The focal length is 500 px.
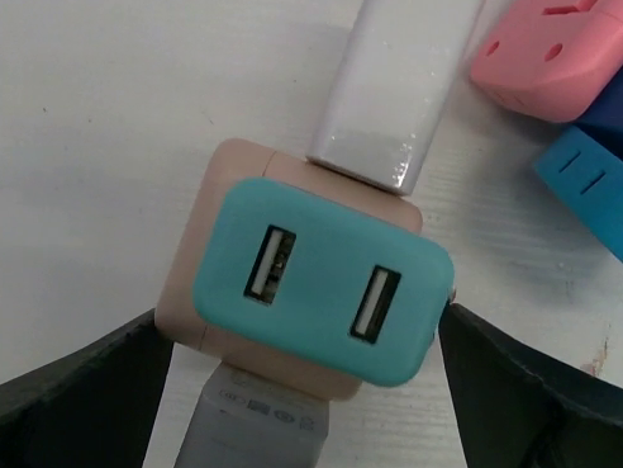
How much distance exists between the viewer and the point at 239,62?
0.18 m

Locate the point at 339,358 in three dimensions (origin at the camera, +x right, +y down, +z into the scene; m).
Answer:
(0.006, 0.024, 0.097)

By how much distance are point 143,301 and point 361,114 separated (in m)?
0.11

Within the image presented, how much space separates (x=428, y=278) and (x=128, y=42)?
0.14 m

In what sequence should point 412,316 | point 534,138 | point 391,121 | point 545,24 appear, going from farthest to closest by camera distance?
point 534,138 > point 545,24 > point 391,121 > point 412,316

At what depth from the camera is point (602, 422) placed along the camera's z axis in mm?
64

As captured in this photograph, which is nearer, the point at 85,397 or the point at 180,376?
the point at 85,397

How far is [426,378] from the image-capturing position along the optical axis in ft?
0.59

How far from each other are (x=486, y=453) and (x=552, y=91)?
92 mm

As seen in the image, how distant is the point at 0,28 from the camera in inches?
7.17

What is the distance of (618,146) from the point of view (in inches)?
4.79

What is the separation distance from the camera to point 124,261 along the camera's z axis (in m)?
0.18

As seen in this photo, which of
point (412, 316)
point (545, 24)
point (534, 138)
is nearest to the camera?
point (412, 316)

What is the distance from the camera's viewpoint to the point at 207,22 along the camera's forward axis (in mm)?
178

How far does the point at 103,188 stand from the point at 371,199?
0.11 meters

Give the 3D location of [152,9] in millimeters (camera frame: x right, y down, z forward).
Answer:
(-57, -81, 179)

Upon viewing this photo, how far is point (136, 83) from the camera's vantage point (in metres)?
0.18

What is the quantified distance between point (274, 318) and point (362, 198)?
37mm

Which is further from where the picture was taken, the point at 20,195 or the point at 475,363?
the point at 20,195

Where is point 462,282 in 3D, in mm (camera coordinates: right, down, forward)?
(55, 18, 178)

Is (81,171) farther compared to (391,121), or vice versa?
(81,171)

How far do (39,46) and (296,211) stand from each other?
0.470 feet

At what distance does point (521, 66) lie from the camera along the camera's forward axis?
13.9 centimetres
